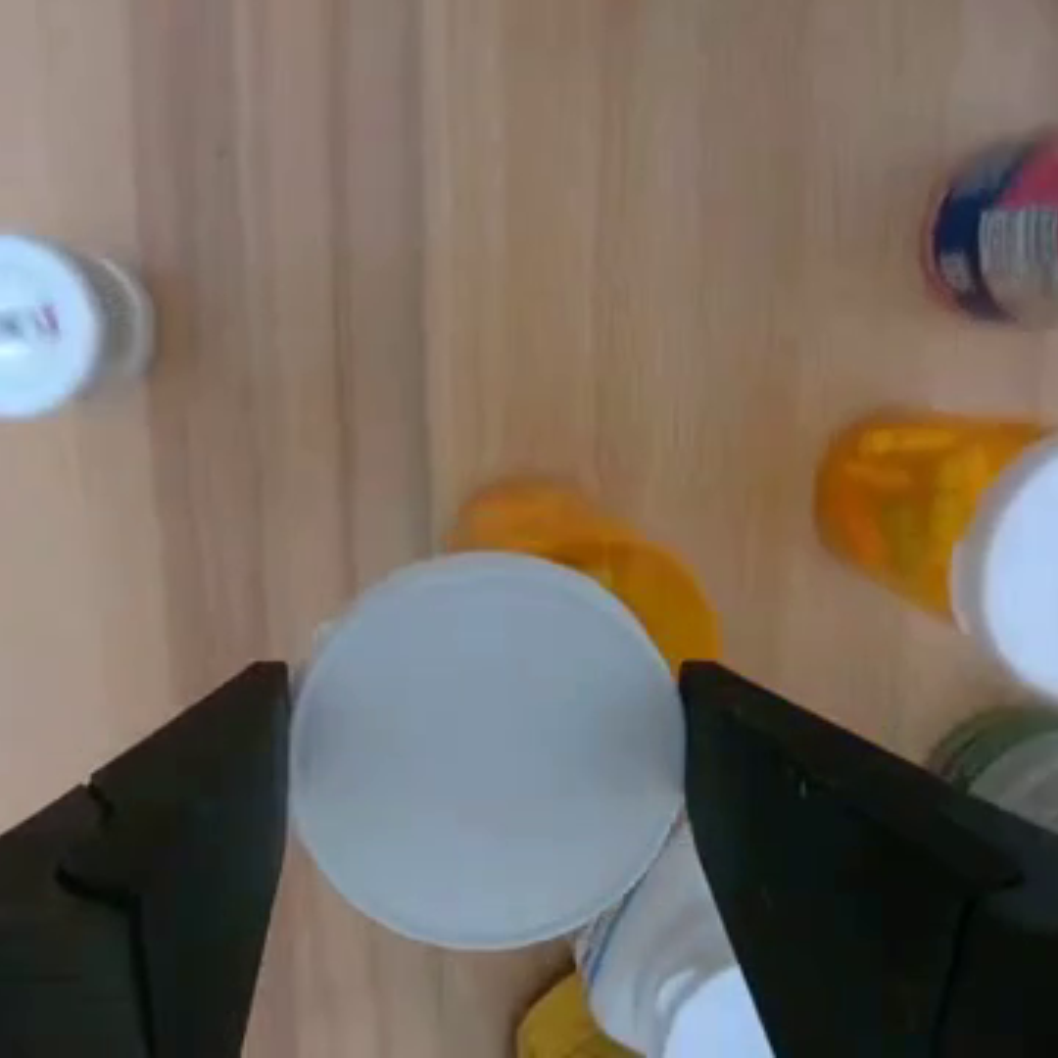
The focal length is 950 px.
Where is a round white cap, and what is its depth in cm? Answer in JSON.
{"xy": [22, 321], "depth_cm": 17.7}
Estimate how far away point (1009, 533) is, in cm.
14.5
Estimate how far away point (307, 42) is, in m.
0.228
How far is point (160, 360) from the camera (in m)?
0.244
